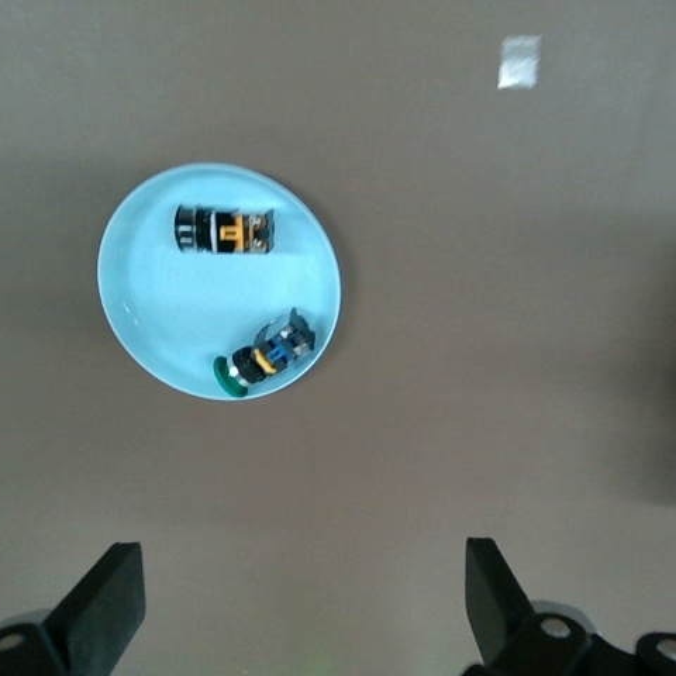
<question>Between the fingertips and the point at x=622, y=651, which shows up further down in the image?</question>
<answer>The point at x=622, y=651</answer>
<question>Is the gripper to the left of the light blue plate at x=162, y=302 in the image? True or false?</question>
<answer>False</answer>
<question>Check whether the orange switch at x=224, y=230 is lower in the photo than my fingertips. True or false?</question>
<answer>False</answer>
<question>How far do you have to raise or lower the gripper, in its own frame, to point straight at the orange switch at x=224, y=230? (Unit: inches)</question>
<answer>4.8 inches up</answer>
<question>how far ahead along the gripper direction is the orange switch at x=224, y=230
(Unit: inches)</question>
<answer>8.9 inches</answer>
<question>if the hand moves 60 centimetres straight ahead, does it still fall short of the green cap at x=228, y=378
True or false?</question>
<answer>False</answer>
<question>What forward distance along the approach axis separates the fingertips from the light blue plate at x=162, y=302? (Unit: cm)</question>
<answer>27.8 centimetres</answer>
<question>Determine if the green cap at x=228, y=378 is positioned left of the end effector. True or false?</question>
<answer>True</answer>
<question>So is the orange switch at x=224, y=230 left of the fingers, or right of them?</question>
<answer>Left</answer>
